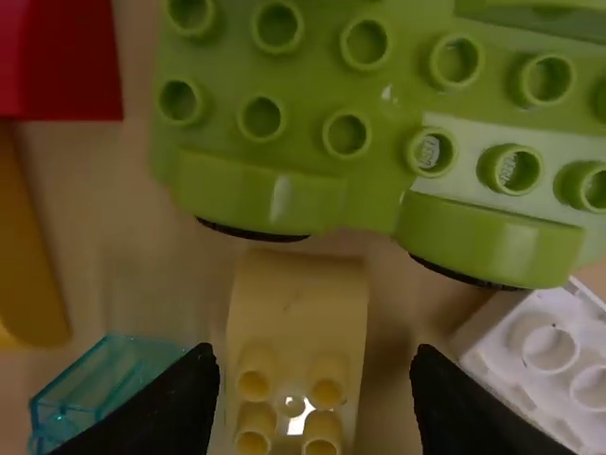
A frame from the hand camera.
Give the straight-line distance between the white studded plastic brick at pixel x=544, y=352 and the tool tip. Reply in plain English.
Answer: approx 5.8 cm
